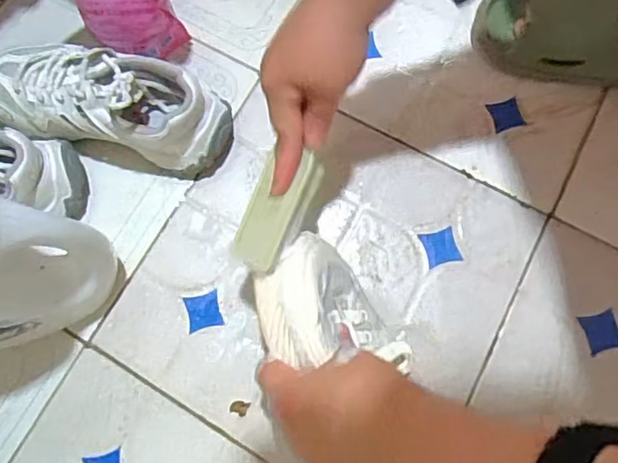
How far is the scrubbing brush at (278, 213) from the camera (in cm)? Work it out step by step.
Edges: (306, 151), (254, 275)
True size parallel to the image plane: about 9.7 cm
Apparent size = sqrt((306 - 254)^2 + (275 - 151)^2) = 134 px
Focal length: about 570 px
Depth = focal length * true size / apparent size = 570 * 9.7 / 134 = 41.3 cm
